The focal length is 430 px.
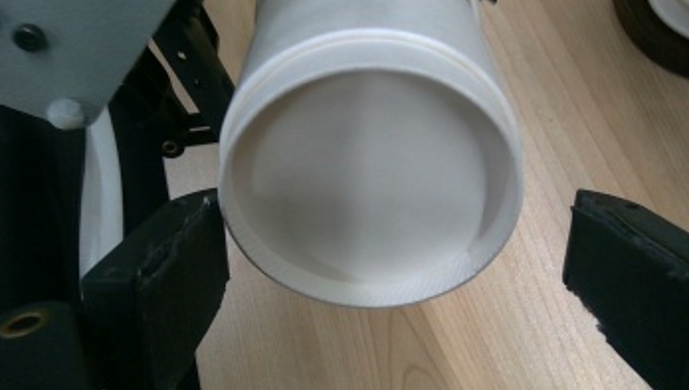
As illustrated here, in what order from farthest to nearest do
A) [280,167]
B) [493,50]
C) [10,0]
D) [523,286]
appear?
[493,50]
[523,286]
[280,167]
[10,0]

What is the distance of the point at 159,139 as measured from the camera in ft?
0.492

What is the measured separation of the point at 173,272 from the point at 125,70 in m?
0.036

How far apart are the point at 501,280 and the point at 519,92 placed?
0.323ft

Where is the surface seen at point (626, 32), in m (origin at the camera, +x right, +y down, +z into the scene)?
(0.150, -0.086, 0.221)

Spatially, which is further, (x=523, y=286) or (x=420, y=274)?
(x=523, y=286)

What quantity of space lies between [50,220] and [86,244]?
2.6 centimetres

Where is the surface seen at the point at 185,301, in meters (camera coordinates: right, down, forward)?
(-0.027, 0.018, 0.075)

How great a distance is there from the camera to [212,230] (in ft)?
0.279

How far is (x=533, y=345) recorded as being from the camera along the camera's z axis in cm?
19.2

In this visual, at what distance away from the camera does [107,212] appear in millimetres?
292

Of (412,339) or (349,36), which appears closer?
(349,36)

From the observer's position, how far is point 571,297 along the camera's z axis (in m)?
0.194

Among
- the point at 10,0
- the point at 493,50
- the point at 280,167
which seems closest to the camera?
the point at 10,0

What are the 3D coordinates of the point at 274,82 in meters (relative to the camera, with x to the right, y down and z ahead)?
(-0.012, -0.020, 0.076)

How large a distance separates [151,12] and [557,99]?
20.6cm

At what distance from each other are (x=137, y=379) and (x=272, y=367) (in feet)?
0.493

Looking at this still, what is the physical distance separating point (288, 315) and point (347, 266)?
125mm

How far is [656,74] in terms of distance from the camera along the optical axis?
8.41 inches

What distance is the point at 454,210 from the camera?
3.43 inches

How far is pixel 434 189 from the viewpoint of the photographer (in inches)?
3.36

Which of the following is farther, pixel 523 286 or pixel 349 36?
pixel 523 286

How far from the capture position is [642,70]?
0.215 metres
